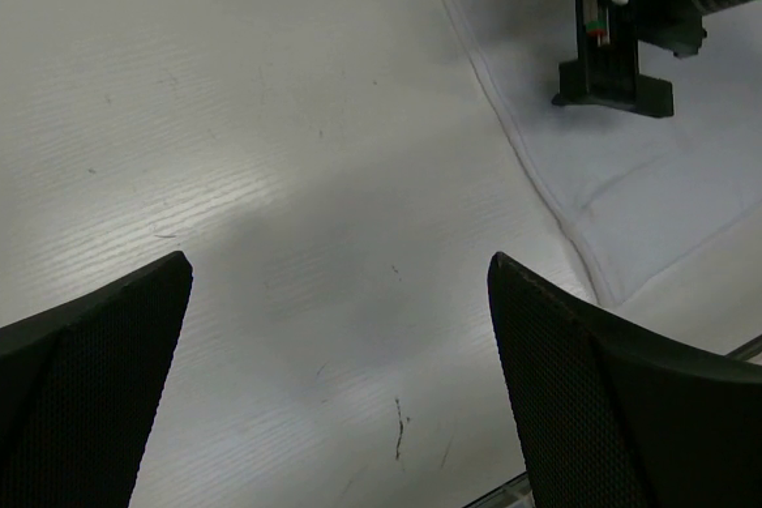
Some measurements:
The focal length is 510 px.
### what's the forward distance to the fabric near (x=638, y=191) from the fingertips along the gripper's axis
Around 170 mm

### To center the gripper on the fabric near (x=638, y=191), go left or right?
Right

